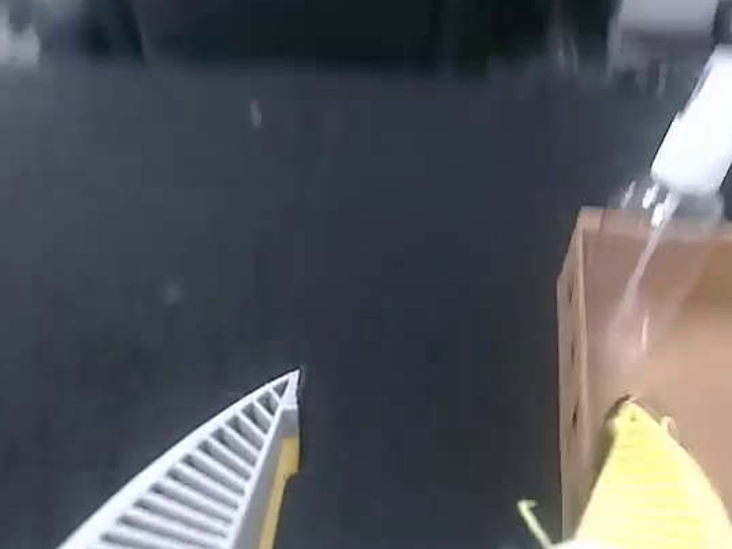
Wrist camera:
1. please estimate depth for the spot at pixel [419, 188]
[centimetres] Digits only.
35.1
2. Checking: how far is the spot at pixel [240, 363] from my camera right now (centimetres)? Digits only.
28.9
3. Please tell me the depth of the spot at pixel [125, 301] as seen from the camera. [centimetres] Digits only.
31.1
4. The spot at pixel [352, 249] is further than the spot at pixel [294, 531] by how much (centimetres)? Digits only.
8.0
5. What's the camera's distance to the spot at pixel [10, 408] (centimetres)? Digits only.
28.0
6. What depth would a depth sensor at the camera report for the spot at pixel [312, 374] (centimetres)? Digits only.
28.5
